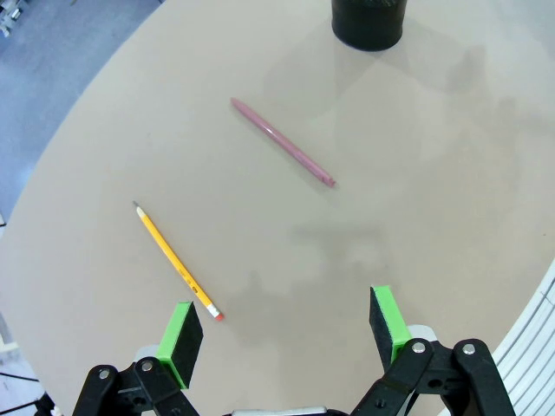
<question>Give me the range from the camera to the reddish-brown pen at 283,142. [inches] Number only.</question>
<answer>12</answer>
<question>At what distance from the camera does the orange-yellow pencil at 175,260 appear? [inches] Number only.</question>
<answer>12</answer>
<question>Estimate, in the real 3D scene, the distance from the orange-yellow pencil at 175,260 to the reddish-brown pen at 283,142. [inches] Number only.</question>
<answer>6</answer>
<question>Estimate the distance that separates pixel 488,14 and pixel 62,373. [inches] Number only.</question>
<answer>30</answer>
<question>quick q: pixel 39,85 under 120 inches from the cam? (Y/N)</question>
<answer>Y</answer>
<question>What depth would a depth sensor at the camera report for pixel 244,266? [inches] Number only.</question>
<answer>12</answer>
